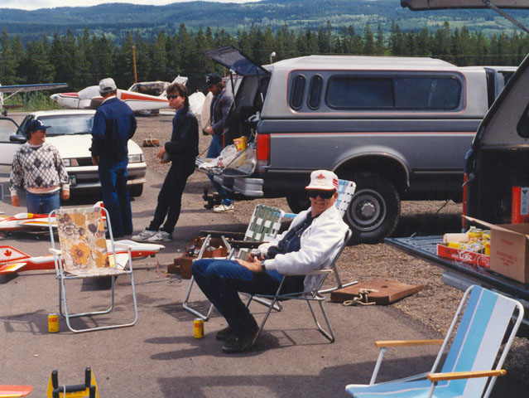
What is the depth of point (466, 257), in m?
4.605
